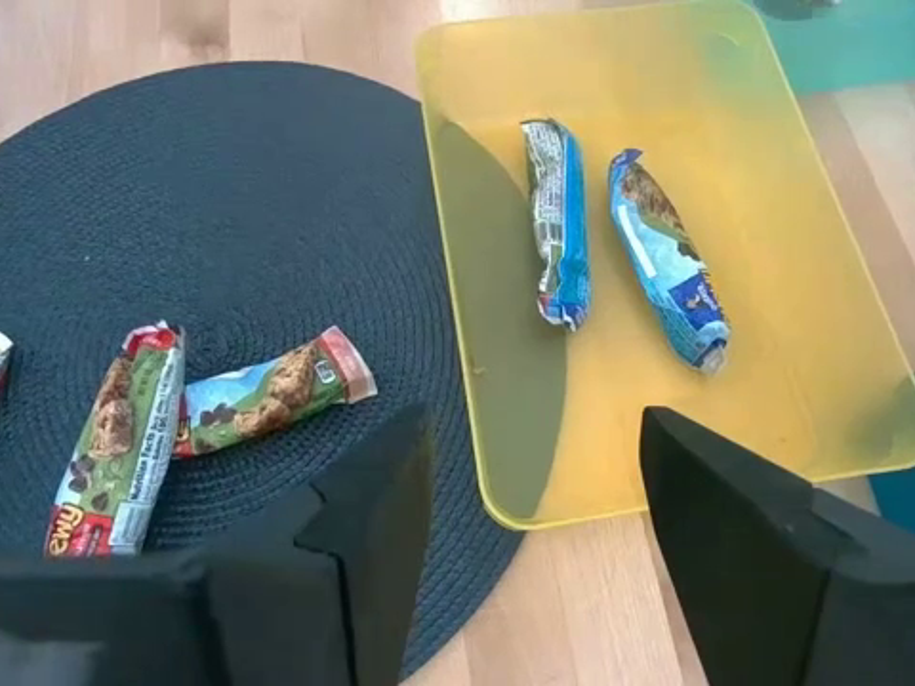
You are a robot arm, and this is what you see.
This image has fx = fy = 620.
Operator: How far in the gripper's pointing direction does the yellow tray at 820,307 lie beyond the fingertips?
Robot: about 19.2 centimetres
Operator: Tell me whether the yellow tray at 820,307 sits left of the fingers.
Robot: no
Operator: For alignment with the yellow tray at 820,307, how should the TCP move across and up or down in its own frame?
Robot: right by 15.6 centimetres; down by 3.4 centimetres
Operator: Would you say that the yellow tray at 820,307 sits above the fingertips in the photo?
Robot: yes
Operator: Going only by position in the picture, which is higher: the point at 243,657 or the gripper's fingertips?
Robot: the gripper's fingertips
